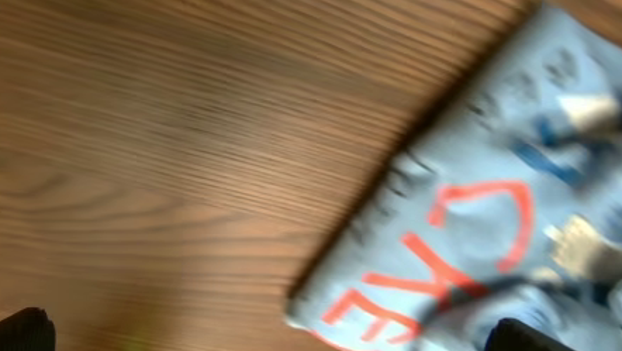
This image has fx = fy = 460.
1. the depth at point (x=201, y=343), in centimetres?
around 30.9 centimetres
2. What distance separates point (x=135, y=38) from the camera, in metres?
around 0.191 metres
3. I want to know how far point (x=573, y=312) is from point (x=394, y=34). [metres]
around 0.158 metres
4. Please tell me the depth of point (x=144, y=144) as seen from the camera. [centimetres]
around 22.0 centimetres
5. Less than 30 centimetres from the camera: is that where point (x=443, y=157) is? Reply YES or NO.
YES
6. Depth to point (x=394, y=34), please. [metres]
around 0.200 metres
